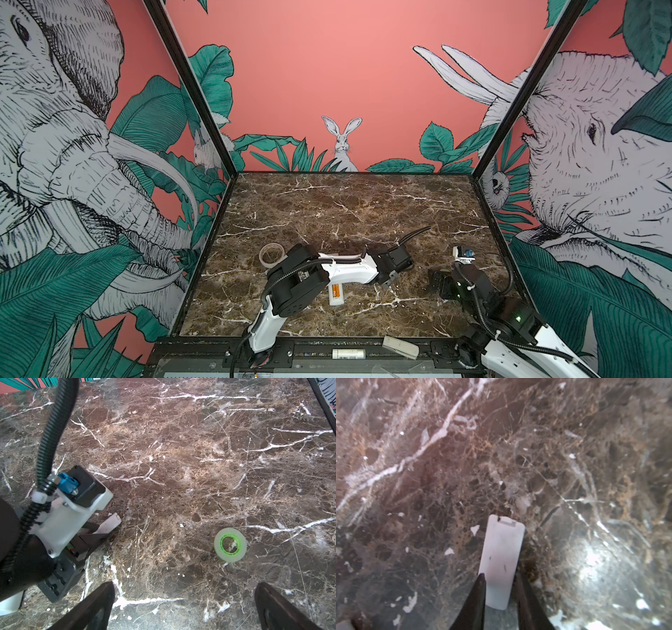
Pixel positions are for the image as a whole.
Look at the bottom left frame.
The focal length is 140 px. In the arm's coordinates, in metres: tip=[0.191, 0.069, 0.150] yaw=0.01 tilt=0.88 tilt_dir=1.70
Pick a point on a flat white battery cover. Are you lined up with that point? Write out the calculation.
Flat white battery cover: pixel (111, 522)
Going straight down, the gripper lands at: (195, 579)
Gap right in the picture ~ -0.151 m
Gap up in the picture ~ 0.091 m
Picture right, in the arm's axes = (cos(yaw), sin(yaw)) = (cos(0.01), sin(0.01)) = (1.000, 0.010)
Picture up, in the arm's axes = (-sin(yaw), cos(yaw)) = (-0.010, 1.000)
Move = gap right * picture right + gap up * picture up = -0.151 * (1.000, 0.010) + 0.091 * (-0.010, 1.000) = (-0.152, 0.089) m
Target = tip + move = (0.191, 0.069) + (-0.152, 0.089) = (0.039, 0.158) m
Distance to move = sqrt((-0.152)**2 + 0.089**2) = 0.176 m
Lined up (within 0.02 m)? 0.176 >= 0.02, so no
